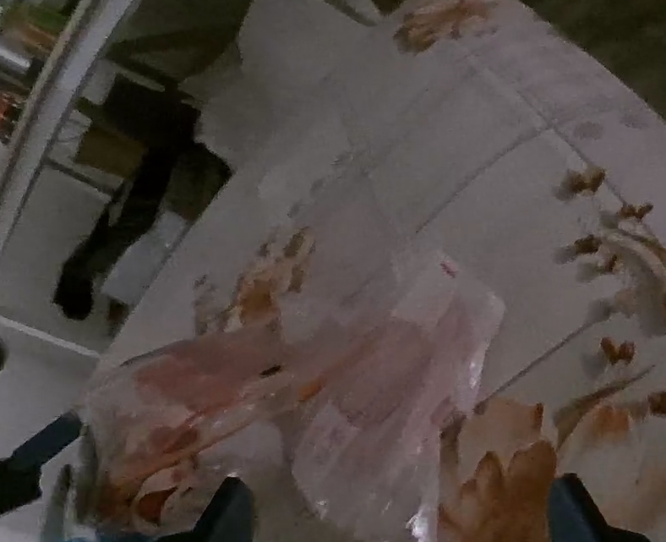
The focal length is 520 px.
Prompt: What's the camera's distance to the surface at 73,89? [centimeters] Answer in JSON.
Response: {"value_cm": 66.3}

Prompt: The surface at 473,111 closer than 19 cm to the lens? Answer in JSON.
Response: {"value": false}

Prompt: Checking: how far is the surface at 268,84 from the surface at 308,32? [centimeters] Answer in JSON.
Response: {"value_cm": 15.6}

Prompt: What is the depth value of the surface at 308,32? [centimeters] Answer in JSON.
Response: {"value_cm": 114.0}

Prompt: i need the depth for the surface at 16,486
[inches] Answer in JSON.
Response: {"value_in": 10.6}

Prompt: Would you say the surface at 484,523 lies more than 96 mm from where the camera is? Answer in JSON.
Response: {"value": true}

